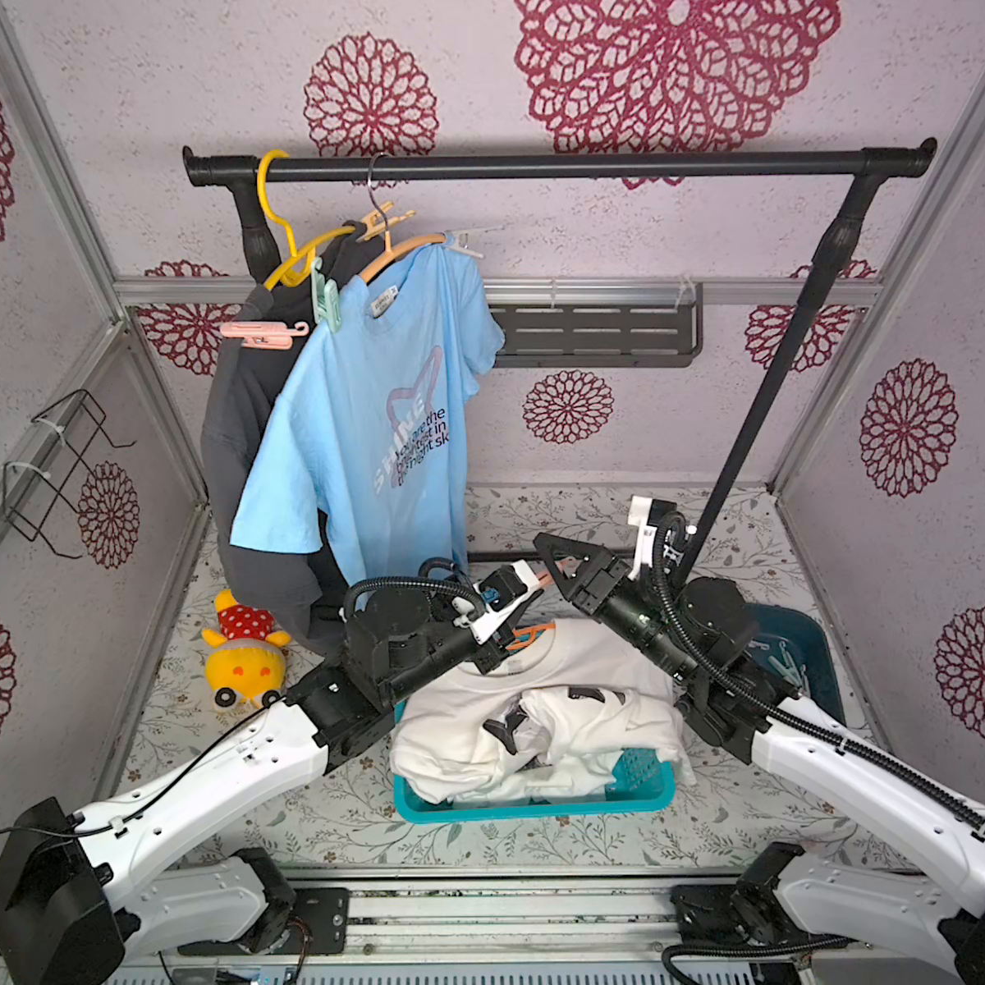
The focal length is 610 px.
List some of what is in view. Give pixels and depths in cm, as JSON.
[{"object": "mint green clothespin", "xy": [325, 290], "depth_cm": 49.8}, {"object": "beige clothespin", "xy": [373, 223], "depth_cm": 69.3}, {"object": "wooden hanger metal hook", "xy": [391, 253], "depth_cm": 58.7}, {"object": "grey clothespin", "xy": [462, 242], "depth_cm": 68.8}, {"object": "yellow plastic hanger", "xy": [300, 264], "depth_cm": 62.0}, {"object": "dark grey t-shirt", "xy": [242, 387], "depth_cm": 56.9}]
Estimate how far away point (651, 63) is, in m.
0.743
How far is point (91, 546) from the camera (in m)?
0.930
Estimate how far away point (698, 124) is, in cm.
79.5
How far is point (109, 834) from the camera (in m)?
0.423
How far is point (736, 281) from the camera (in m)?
0.950
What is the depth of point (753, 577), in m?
1.097
